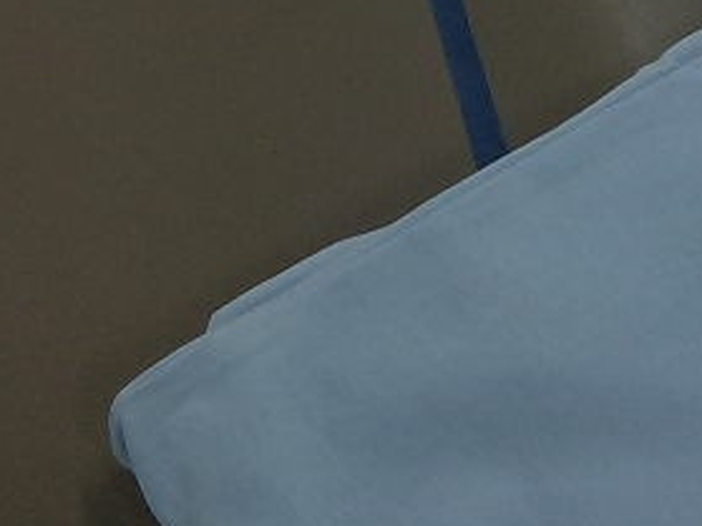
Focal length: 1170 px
how about pixel (559, 519), is it farther than 200 mm from the camera
Answer yes or no. Answer: yes
Can you tell how far pixel (660, 202) is from the camera (millimetres)? Number only. Answer: 313
How far off is pixel (179, 524) from whoever took this picture (millimetres)? Number only. Answer: 278
